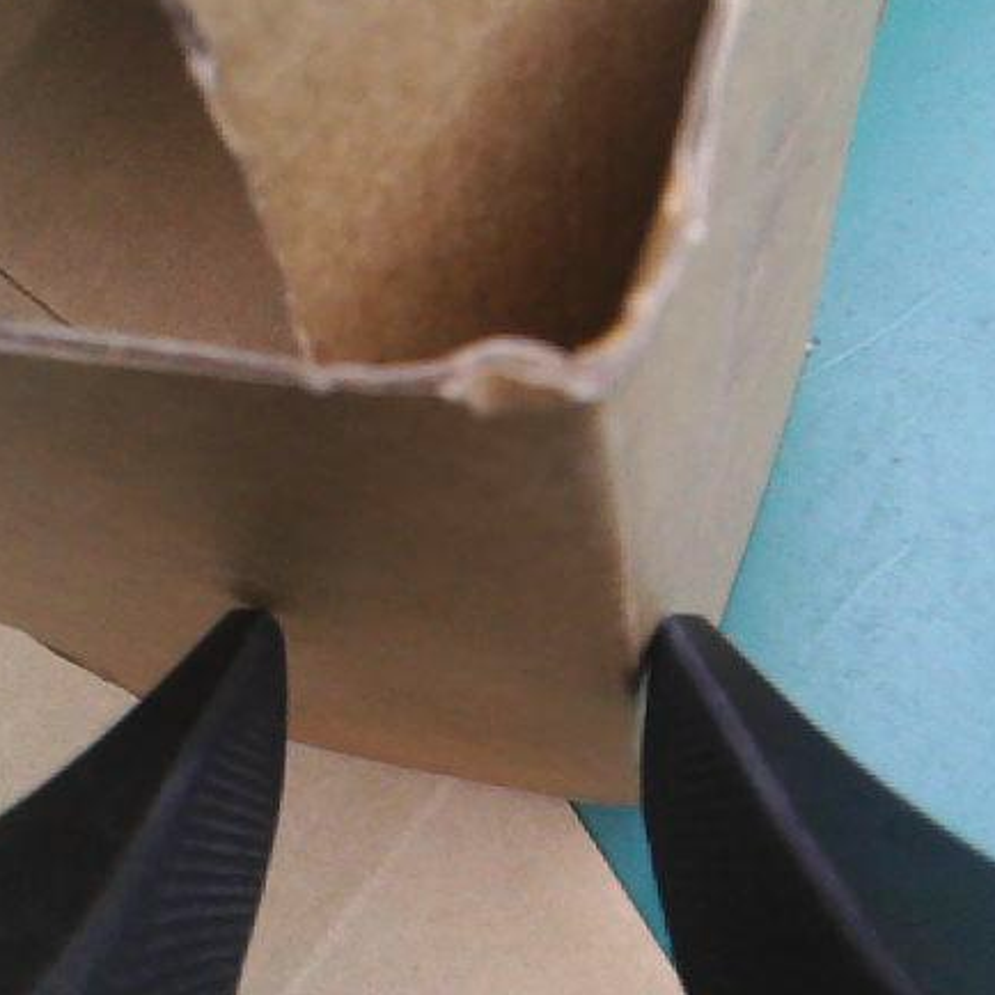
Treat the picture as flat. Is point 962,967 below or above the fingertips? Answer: Below.
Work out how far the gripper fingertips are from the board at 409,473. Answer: 50 millimeters.
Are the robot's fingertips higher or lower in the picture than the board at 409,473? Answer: Lower.
